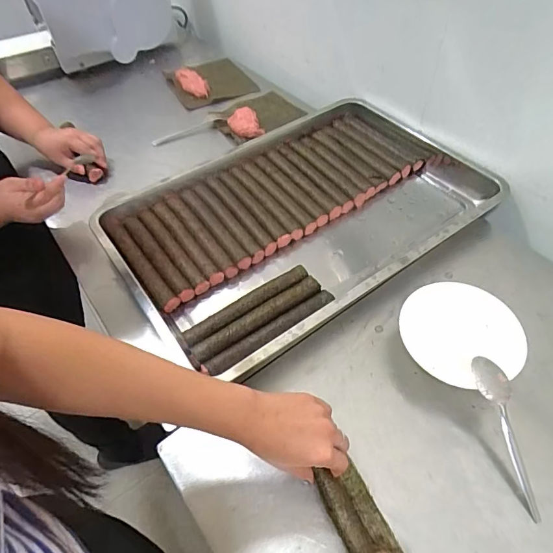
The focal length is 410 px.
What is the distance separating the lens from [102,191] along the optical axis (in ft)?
2.53

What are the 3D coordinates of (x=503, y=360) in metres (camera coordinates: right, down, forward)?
(0.266, 0.098, 0.479)

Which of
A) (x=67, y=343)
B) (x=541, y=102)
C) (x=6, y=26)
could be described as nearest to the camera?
(x=67, y=343)

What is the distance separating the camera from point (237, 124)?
32.30 inches

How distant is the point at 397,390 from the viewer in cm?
50.6

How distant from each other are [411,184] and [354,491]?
0.52 metres

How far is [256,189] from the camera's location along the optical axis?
2.314 ft

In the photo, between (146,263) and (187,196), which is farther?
(187,196)

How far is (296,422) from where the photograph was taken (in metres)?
0.38

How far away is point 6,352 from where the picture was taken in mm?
299

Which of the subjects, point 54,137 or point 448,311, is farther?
point 54,137

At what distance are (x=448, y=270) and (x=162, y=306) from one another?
1.388ft

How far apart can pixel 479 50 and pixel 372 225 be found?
0.29 metres

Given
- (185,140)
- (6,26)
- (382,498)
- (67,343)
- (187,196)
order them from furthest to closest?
(6,26), (185,140), (187,196), (382,498), (67,343)

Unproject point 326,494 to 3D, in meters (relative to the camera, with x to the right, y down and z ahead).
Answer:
(0.051, 0.220, 0.414)

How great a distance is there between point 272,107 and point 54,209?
504mm

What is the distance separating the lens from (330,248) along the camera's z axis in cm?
65.8

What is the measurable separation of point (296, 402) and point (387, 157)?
1.730ft

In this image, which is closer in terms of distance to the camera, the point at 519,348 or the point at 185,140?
the point at 519,348

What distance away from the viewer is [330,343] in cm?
54.9

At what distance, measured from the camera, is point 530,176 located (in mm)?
617

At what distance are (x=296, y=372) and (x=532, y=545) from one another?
292 millimetres

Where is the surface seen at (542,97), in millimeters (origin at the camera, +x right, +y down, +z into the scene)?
(367, -246, 565)
